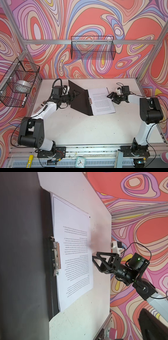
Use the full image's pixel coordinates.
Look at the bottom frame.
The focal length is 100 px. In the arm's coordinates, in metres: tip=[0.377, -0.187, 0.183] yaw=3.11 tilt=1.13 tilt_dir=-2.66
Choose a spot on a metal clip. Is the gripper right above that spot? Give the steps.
Metal clip: pixel (56, 258)
Going straight down, the gripper lands at: (2, 290)
Offset right in the image ≈ 0.121 m
Offset up in the image ≈ 0.053 m
Image right, in the arm's axes = (cos(yaw), sin(yaw)) = (cos(3.11), sin(3.11)) = (-1.000, 0.032)
Image up, in the arm's axes = (-sin(yaw), cos(yaw)) = (-0.032, -1.000)
Move = offset right × image right + offset up × image up = 0.121 × (-1.000, 0.032) + 0.053 × (-0.032, -1.000) = (-0.123, -0.049) m
Goal = tip + move = (0.377, -0.187) + (-0.123, -0.049) = (0.254, -0.236) m
Length of the move = √((-0.123)² + (-0.049)²) = 0.132 m
Lined up (within 0.02 m)? 0.132 ≥ 0.02, so no
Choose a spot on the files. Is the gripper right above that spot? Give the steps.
Files: pixel (73, 256)
Going straight down, the gripper lands at: (2, 290)
Offset right in the image ≈ 0.200 m
Offset up in the image ≈ 0.058 m
Image right, in the arm's axes = (cos(yaw), sin(yaw)) = (cos(3.11), sin(3.11)) = (-1.000, 0.032)
Image up, in the arm's axes = (-sin(yaw), cos(yaw)) = (-0.032, -1.000)
Move = offset right × image right + offset up × image up = 0.200 × (-1.000, 0.032) + 0.058 × (-0.032, -1.000) = (-0.202, -0.052) m
Goal = tip + move = (0.377, -0.187) + (-0.202, -0.052) = (0.175, -0.239) m
Length of the move = √((-0.202)² + (-0.052)²) = 0.209 m
Lined up (within 0.02 m)? 0.209 ≥ 0.02, so no
